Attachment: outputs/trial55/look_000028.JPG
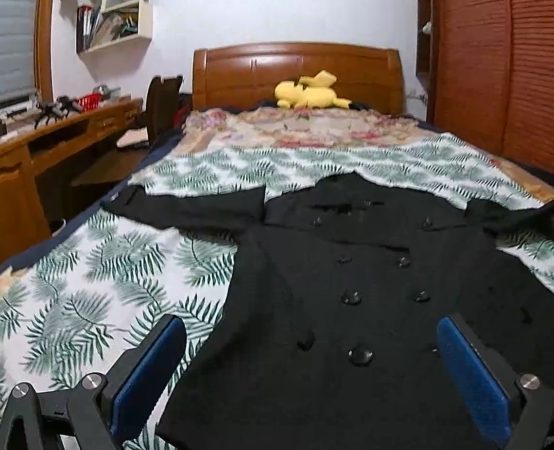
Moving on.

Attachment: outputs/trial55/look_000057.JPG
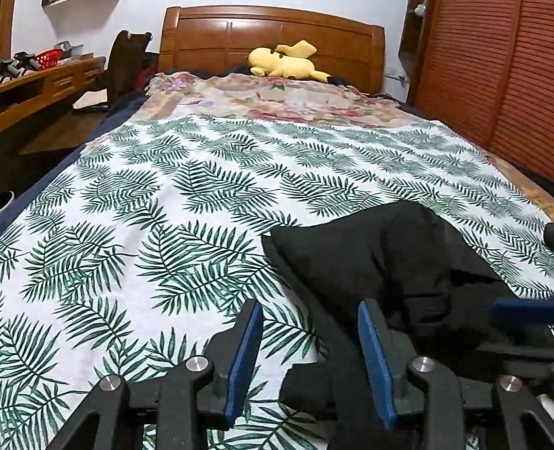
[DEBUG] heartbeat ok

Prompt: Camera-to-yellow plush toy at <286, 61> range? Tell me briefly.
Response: Around 4.7 feet.

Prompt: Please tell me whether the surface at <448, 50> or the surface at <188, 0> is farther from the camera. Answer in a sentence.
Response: The surface at <188, 0> is the more distant one.

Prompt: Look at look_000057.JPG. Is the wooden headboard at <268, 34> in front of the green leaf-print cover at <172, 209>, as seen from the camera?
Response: No.

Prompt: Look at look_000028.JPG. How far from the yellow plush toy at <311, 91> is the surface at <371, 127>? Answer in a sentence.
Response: My estimate is 1.5 feet.

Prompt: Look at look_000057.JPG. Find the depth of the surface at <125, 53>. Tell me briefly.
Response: About 3.1 feet.

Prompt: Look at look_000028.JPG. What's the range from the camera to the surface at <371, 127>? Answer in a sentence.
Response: Its depth is about 4.6 feet.

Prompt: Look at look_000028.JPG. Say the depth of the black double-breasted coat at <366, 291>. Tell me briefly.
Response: Looks like 1.1 feet.

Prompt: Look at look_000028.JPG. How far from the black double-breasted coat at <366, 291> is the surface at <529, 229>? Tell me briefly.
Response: 1.4 feet or so.

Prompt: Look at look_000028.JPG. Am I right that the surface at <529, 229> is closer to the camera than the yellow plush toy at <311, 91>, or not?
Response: Yes.

